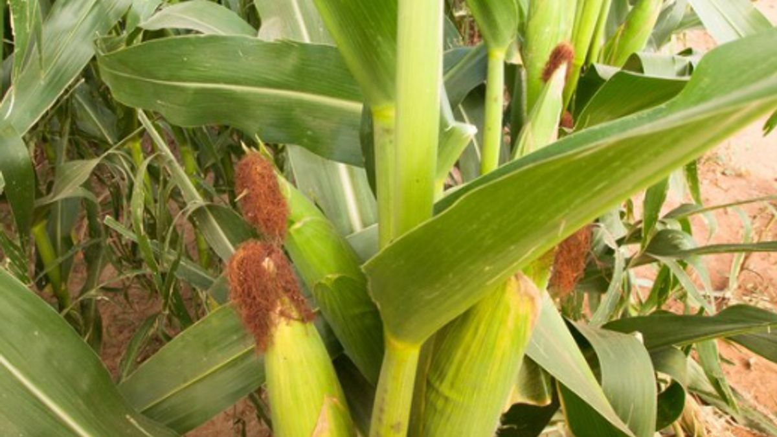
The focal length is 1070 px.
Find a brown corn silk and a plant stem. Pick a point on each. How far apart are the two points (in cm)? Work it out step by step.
Brown corn silk: at (265, 290), depth ≈ 83.1 cm
Plant stem: at (384, 168), depth ≈ 86.1 cm
Difference across the image ≈ 13.3 cm
Depth difference = 86.1 − 83.1 = 3.0 cm
Straight-line distance = √(difference across the image² + depth difference²) = √(13.3² + 3.0²) = 13.6 cm
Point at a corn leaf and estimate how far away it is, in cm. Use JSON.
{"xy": [245, 89], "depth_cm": 111.7}
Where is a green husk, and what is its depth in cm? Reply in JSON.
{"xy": [334, 281], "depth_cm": 86.7}
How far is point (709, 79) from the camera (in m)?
0.70
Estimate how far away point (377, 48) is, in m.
0.85
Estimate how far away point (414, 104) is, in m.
0.75
